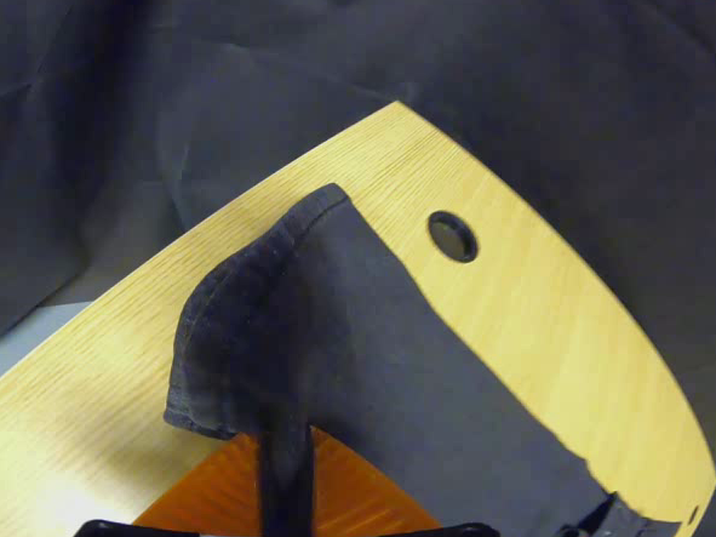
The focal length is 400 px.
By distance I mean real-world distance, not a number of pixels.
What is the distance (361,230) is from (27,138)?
478 millimetres

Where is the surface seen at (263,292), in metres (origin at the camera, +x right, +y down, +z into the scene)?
(-0.049, 0.014, 0.196)

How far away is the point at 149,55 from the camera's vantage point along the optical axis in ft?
1.343

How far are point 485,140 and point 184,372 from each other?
463 mm

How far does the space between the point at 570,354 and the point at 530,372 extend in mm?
67

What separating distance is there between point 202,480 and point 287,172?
23.8 centimetres

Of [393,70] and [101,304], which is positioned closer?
[101,304]

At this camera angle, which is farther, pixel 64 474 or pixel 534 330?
pixel 534 330

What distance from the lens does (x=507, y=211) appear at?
1.231 ft

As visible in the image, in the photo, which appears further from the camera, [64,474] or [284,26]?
[284,26]

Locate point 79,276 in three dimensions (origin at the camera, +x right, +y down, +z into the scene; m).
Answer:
(-0.640, 0.020, 0.728)

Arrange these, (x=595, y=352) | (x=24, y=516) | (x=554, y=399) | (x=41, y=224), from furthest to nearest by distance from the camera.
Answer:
(x=41, y=224), (x=595, y=352), (x=554, y=399), (x=24, y=516)

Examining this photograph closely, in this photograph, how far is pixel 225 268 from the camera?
0.192 metres

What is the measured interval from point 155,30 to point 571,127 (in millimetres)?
544

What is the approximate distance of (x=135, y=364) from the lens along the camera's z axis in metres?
0.158

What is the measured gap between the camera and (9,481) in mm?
96

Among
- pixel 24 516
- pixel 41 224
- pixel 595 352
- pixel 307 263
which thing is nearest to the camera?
pixel 24 516

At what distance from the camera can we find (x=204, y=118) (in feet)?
1.752

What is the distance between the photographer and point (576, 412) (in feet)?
0.895

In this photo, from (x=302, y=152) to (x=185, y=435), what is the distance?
21.48 inches

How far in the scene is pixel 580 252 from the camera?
1.460 ft

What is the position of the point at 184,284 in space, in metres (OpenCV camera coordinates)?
(-0.092, 0.010, 0.192)

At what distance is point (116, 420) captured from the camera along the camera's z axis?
0.456 ft
